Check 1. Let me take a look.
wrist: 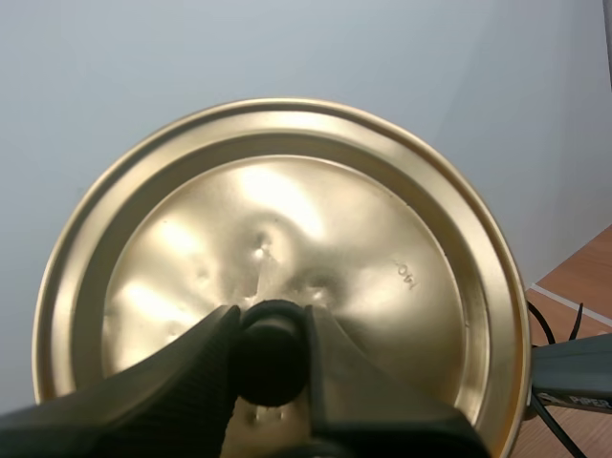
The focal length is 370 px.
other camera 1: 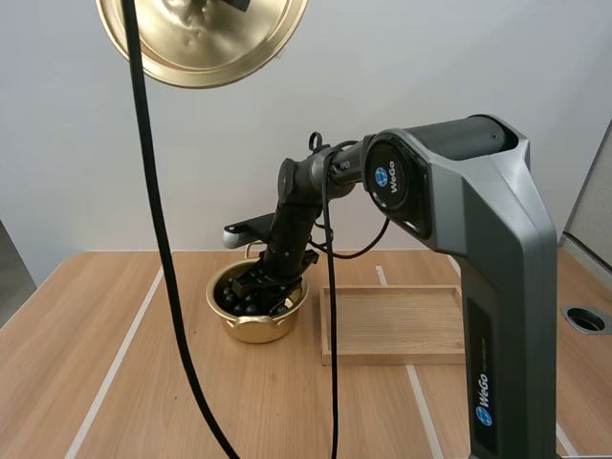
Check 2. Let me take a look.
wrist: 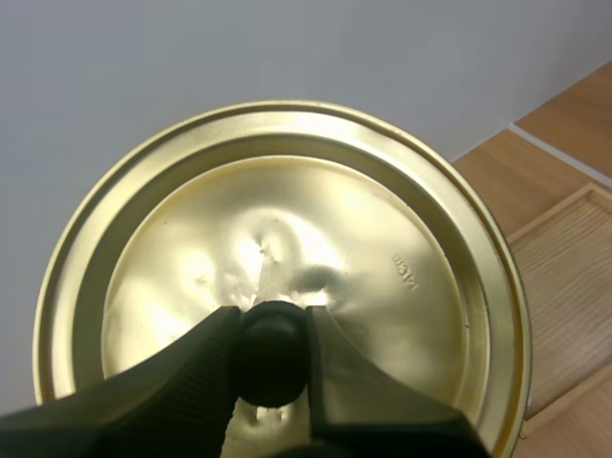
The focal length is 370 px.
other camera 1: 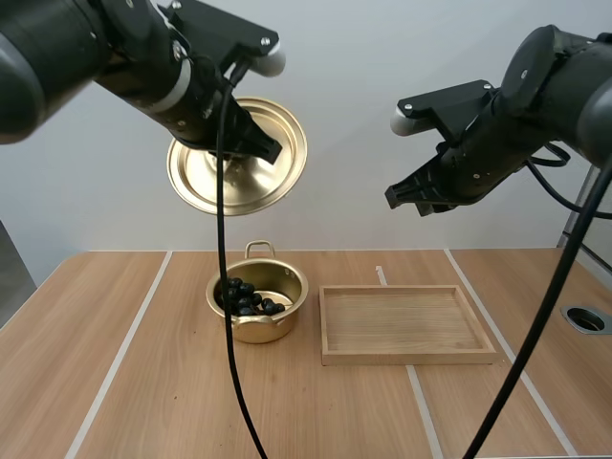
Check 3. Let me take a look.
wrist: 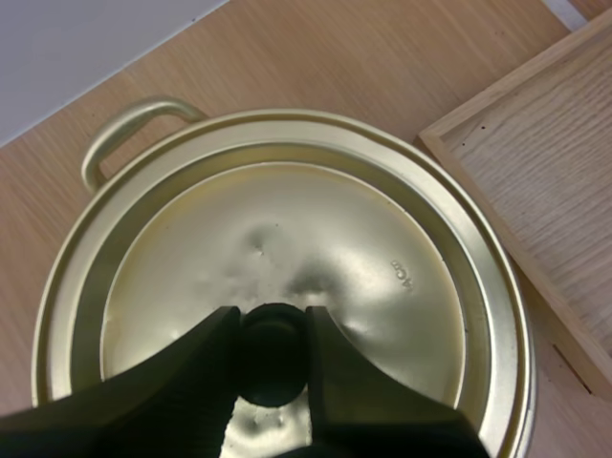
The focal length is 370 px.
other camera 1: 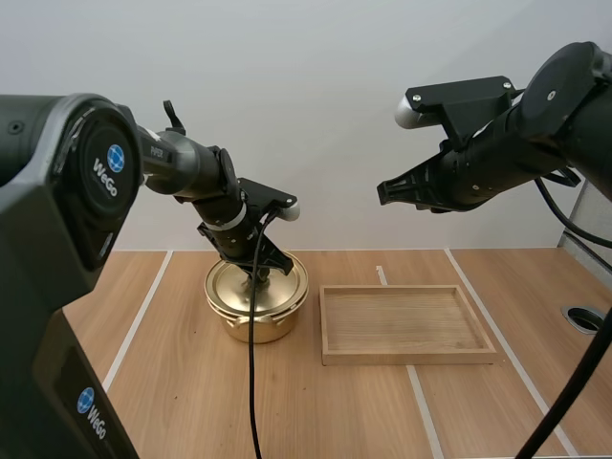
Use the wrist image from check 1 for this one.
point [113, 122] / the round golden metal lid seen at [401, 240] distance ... 13.5 in.
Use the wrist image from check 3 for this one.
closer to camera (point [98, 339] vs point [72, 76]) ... Point [98, 339].
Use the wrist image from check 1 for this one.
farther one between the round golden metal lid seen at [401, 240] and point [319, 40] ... Point [319, 40].
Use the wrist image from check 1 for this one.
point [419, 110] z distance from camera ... 19.7 in.
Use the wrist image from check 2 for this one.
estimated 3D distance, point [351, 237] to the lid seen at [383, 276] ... 0.8 in.
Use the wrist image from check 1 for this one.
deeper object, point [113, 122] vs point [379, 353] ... Point [113, 122].
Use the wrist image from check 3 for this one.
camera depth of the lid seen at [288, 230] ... 5.6 in.
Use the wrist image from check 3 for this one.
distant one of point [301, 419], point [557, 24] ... Point [557, 24].
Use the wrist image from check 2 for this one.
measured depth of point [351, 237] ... 5.6 in.
